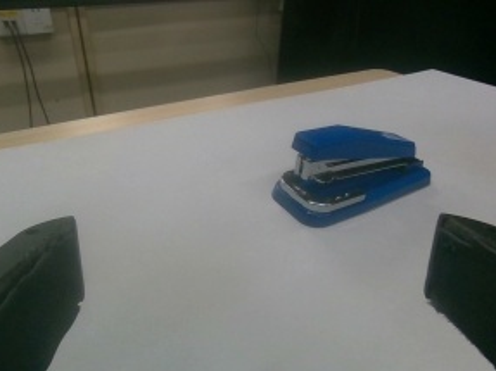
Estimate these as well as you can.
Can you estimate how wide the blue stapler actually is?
0.068 m
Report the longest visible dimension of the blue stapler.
0.116 m
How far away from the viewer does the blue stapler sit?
0.286 m
